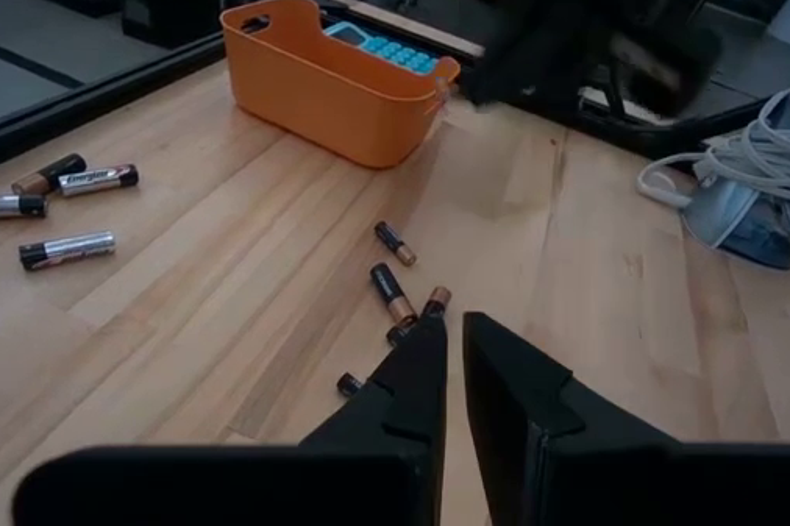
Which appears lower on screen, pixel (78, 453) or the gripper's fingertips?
pixel (78, 453)
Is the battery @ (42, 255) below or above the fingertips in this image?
above
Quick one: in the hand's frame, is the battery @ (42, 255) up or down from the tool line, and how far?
down by 1.9 inches
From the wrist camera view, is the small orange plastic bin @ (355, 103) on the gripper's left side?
yes
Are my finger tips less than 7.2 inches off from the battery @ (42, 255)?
no
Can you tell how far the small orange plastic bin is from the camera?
16.5 inches
